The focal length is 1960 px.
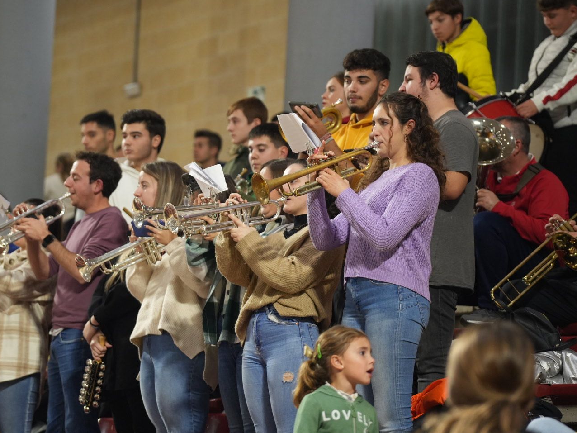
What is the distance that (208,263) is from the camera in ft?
28.2

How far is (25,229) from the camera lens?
9.78 metres

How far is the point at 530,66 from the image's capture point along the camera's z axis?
42.0ft

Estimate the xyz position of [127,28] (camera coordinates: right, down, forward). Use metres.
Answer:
(-1.92, -2.24, 23.37)

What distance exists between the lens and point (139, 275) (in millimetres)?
9220

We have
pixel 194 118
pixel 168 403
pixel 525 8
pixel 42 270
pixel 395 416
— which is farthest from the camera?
pixel 194 118

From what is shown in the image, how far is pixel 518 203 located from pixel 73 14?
15.3 metres

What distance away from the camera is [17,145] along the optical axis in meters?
16.2

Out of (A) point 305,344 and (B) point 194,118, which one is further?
(B) point 194,118

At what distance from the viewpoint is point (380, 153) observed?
7.24m

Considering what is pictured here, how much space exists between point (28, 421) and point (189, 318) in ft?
6.05

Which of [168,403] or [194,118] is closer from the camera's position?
[168,403]

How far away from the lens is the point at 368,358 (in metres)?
6.56

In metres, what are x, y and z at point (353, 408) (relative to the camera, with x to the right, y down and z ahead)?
(0.22, 0.64, 6.51)

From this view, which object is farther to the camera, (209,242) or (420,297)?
(209,242)

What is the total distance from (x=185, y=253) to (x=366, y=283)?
2.06 meters

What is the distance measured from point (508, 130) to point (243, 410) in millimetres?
2975

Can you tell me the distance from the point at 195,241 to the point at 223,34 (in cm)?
1267

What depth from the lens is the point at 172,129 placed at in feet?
71.7

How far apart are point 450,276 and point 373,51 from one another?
96.6 inches

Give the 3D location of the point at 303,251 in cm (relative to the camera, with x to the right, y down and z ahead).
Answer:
(6, 14, 767)

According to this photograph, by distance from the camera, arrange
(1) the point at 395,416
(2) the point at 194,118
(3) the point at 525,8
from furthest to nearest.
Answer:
(2) the point at 194,118
(3) the point at 525,8
(1) the point at 395,416

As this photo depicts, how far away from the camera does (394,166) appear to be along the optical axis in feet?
23.8
